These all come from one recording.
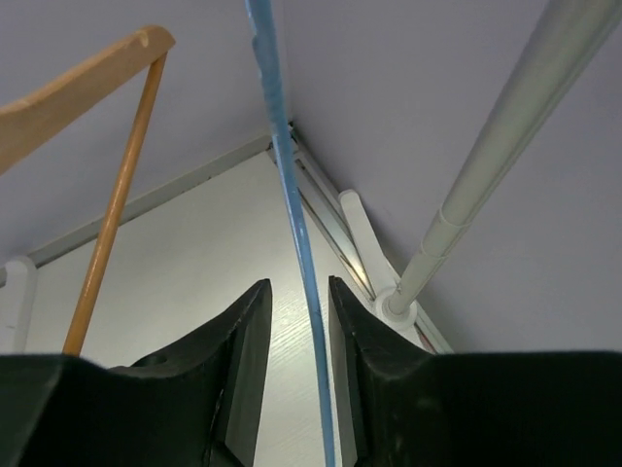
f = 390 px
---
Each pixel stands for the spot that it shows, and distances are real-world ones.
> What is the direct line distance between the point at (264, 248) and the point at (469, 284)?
29 cm
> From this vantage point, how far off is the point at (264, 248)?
56 cm
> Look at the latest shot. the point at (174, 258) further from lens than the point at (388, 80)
Yes
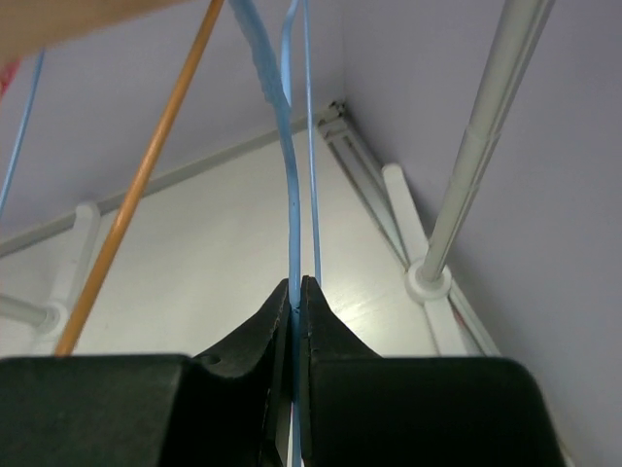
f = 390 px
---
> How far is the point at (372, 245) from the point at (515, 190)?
23 cm
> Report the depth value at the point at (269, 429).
6 cm
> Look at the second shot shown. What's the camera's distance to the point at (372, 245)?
55 cm
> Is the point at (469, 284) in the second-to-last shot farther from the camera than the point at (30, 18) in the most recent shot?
Yes
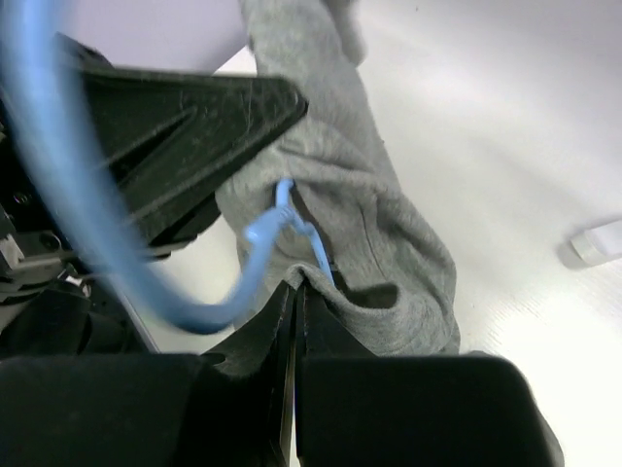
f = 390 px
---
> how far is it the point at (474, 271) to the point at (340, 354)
34 cm
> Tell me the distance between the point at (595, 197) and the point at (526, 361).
18 cm
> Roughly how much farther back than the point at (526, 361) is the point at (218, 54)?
27 cm
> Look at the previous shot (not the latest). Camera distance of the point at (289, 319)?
10 cm
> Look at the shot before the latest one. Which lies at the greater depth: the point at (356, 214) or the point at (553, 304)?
The point at (356, 214)
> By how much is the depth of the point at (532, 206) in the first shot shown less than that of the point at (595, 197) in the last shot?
11 cm
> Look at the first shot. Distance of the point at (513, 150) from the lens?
16 cm
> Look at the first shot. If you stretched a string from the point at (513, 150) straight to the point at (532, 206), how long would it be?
13 cm
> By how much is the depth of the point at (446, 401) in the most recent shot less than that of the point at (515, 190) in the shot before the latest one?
31 cm
